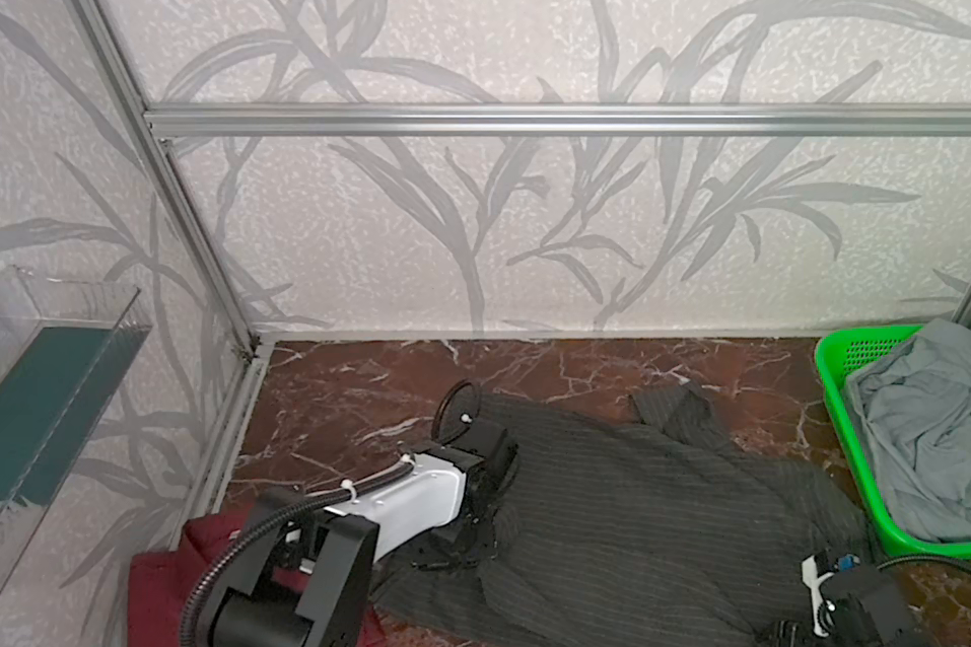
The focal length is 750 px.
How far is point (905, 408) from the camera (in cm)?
111.0
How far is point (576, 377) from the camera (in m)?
1.198
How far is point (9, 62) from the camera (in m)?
0.768
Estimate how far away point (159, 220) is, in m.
1.046
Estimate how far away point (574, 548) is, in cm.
98.8
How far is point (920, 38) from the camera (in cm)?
91.8
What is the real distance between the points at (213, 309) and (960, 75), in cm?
112.7
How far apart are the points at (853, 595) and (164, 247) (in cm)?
99.7
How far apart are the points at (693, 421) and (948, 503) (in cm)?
36.0
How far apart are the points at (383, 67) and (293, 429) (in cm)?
53.3
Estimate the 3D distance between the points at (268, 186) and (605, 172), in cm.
48.1
